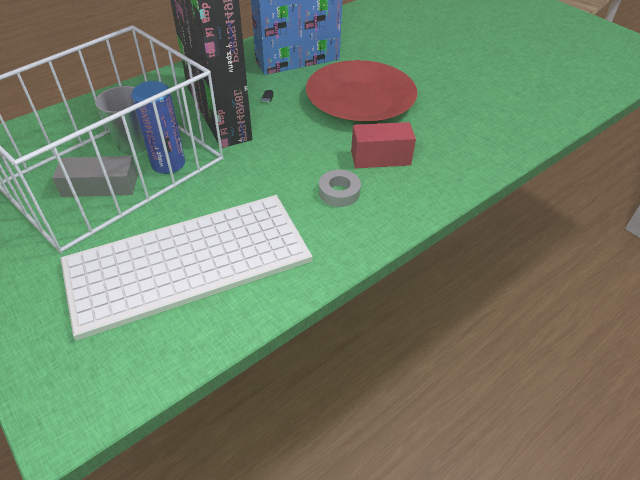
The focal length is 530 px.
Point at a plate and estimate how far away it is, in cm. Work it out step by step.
Pixel: (361, 90)
Edges: (306, 90), (416, 90)
Size in pixels = 416 - 306 = 110 px
True size: about 19.8 cm
Depth = focal length * true size / size in pixels = 530 * 19.8 / 110 = 95.4 cm
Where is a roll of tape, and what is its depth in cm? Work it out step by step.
Pixel: (339, 195)
Edges: (319, 188), (360, 188)
Size in pixels = 360 - 319 = 41 px
True size: about 6.0 cm
Depth = focal length * true size / size in pixels = 530 * 6.0 / 41 = 77.6 cm
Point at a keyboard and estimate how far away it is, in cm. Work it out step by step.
Pixel: (179, 265)
Edges: (67, 299), (293, 224)
Size in pixels = sqrt((293 - 67)^2 + (299 - 224)^2) = 238 px
True size: about 29.8 cm
Depth = focal length * true size / size in pixels = 530 * 29.8 / 238 = 66.4 cm
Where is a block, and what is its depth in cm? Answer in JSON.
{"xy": [93, 177], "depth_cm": 75.9}
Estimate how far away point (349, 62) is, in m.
1.013
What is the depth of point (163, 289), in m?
0.650
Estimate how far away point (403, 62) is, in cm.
106.1
